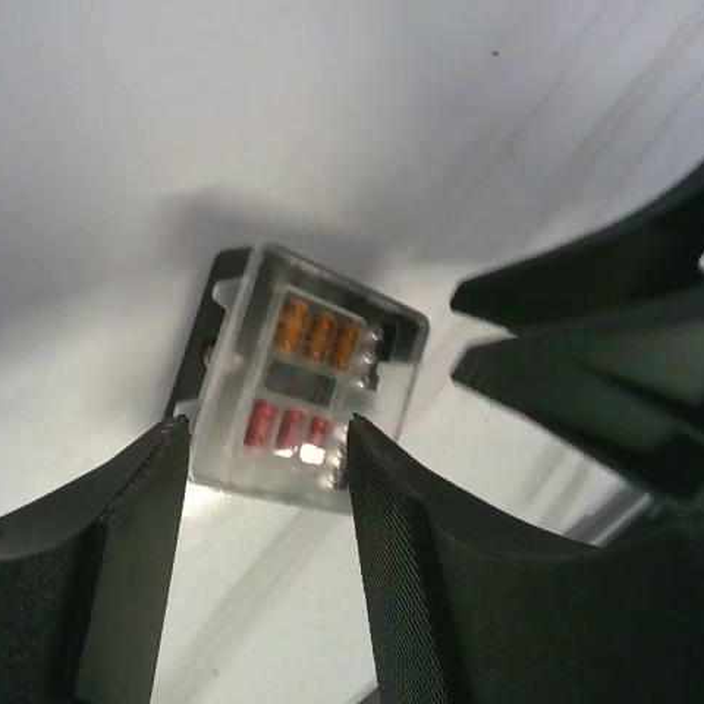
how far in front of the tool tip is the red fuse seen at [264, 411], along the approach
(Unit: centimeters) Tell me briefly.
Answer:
Still 2.4 cm.
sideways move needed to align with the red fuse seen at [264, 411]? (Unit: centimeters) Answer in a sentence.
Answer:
It comes to 0.2 cm right.
